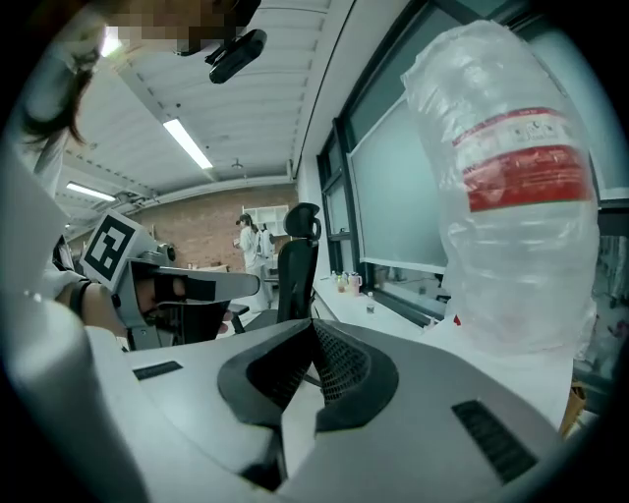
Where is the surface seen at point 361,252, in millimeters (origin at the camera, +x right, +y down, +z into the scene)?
(509, 51, 1600)

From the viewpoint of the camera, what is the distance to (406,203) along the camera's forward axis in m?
0.925

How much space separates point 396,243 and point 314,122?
5.772 ft

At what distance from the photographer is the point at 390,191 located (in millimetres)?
1045

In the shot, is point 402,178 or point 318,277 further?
point 318,277

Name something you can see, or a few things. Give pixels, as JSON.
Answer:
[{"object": "clear water jug", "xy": [511, 188]}]

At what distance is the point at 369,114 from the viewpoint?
1.061 m

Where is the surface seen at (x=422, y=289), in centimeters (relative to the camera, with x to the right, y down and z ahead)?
(81.9, 31.5, 97.3)

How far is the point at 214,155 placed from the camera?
208.7 cm

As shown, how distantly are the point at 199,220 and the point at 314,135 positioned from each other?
2.938 metres

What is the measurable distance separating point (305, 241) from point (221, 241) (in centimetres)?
298.0

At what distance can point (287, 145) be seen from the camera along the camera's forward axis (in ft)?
7.640

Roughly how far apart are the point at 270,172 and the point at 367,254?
281.7cm

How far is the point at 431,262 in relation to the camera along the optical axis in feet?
2.628

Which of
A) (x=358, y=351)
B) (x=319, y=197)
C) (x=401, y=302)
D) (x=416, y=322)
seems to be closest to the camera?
(x=358, y=351)

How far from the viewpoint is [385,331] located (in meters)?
0.882

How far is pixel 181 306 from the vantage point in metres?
0.121

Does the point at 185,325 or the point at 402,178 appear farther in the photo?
the point at 402,178
